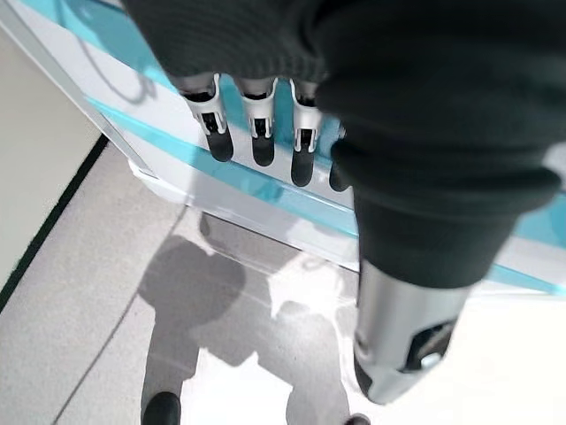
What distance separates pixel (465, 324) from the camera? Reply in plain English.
It's 67.2 centimeters away.
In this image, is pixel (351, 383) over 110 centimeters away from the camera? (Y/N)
N
